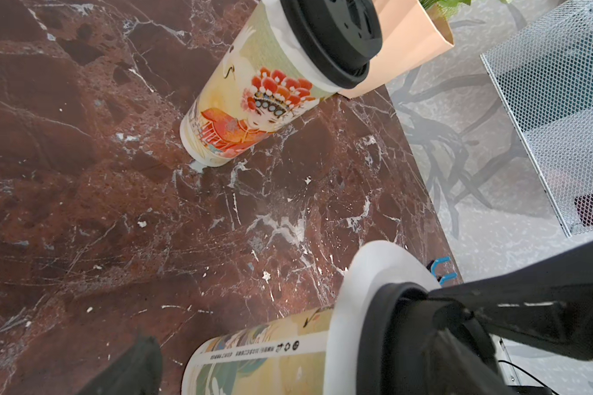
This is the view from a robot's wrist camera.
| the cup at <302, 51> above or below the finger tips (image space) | Above. |
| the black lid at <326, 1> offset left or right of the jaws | Right: 19 millimeters. |
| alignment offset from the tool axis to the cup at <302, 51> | Right: 6 millimeters and up: 72 millimeters. |
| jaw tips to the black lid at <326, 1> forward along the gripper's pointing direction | 132 millimeters. |
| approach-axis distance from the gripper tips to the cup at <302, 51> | 132 millimeters. |
